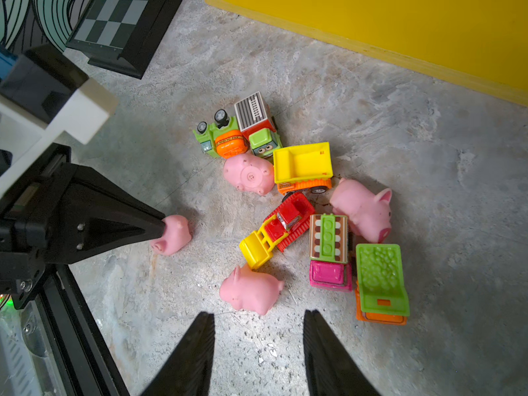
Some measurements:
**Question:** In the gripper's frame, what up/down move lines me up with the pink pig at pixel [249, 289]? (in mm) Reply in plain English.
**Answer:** The up/down move of the end effector in its own frame that lines it up with the pink pig at pixel [249, 289] is 42 mm down.

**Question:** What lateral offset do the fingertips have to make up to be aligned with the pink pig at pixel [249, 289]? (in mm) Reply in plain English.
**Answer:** The lateral shift required before the jaws line up with the pink pig at pixel [249, 289] is 4 mm to the left.

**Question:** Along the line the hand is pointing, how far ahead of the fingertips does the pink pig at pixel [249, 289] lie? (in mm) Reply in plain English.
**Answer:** The approach depth from the fingertips to the pink pig at pixel [249, 289] is about 54 mm.

